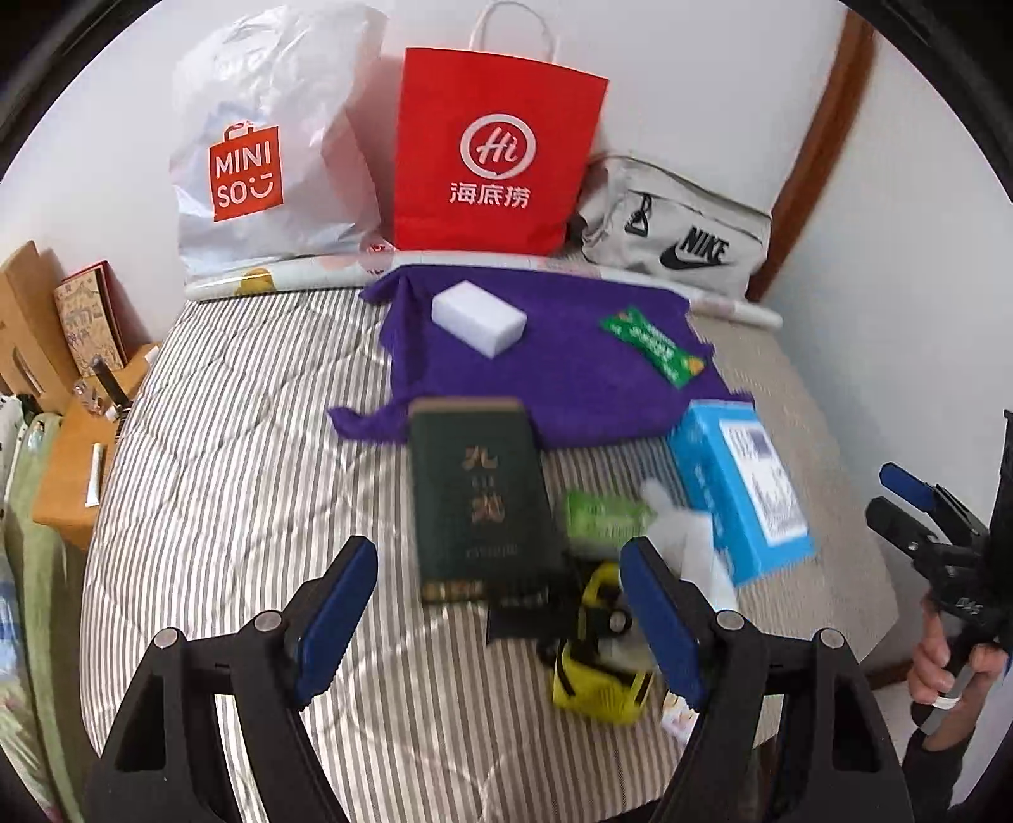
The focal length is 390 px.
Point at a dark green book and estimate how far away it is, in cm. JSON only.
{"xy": [487, 538], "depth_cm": 20.2}
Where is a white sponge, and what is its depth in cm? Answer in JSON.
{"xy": [466, 309], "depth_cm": 35.1}
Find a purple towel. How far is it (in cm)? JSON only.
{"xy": [585, 387], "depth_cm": 36.3}
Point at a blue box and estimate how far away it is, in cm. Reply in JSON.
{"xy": [729, 467], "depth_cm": 27.2}
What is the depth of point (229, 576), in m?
0.211
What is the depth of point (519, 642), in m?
0.230
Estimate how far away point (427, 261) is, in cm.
38.6
